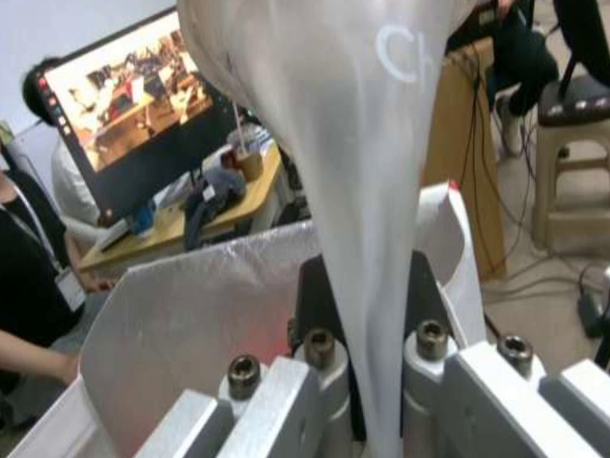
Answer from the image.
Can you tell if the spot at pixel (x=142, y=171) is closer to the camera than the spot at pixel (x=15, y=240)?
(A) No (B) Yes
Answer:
B
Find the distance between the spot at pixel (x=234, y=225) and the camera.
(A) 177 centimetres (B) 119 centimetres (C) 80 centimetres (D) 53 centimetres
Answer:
B
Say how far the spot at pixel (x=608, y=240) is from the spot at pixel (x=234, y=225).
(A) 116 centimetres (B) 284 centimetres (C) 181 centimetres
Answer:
C
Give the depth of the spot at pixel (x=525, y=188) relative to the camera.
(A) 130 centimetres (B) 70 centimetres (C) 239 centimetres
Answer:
C
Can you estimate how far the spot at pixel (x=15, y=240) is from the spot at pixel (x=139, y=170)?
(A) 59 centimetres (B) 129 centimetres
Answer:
A
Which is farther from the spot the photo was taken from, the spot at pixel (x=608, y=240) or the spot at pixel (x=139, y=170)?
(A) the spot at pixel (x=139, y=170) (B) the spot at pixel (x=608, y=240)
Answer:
B
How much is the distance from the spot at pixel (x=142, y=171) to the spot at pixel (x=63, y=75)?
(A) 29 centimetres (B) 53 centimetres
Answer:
A
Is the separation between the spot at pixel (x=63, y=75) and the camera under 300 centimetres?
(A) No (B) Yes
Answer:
B
